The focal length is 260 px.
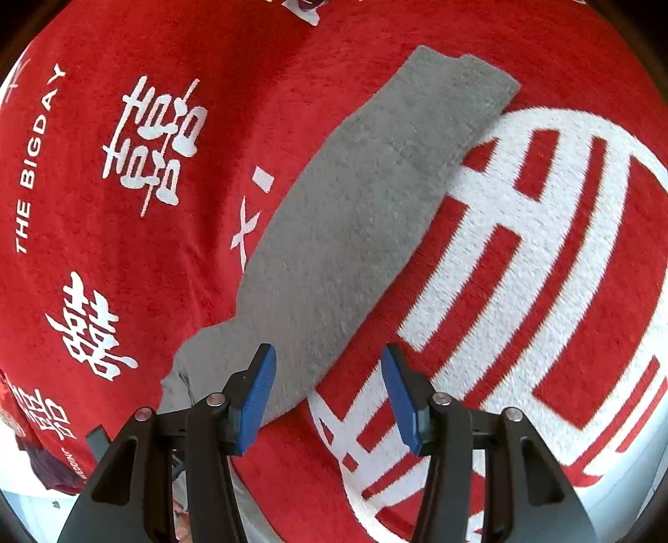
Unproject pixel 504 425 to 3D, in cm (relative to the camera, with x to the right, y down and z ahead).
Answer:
(5.3, 4.3, 5.4)

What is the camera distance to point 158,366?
1.141ft

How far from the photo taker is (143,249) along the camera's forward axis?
25.7 cm

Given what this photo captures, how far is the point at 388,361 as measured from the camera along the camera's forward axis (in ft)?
0.339

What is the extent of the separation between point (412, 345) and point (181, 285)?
30.0 cm

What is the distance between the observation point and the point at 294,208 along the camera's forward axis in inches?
5.87

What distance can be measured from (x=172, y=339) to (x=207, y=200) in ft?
0.739

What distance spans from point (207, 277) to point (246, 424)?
26.0 centimetres

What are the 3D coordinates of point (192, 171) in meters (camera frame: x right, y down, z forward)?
(-0.146, -0.119, 0.231)

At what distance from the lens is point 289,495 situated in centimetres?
17.6

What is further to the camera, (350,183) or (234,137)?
(234,137)

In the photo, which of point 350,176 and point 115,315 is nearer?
point 350,176

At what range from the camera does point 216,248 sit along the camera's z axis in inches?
10.65

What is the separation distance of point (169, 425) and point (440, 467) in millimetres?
80

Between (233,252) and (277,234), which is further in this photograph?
(233,252)

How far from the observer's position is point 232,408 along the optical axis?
0.226 ft

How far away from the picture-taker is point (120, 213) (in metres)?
0.222

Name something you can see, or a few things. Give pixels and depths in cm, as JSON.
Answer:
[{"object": "red blanket", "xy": [125, 293], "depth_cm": 27.5}]
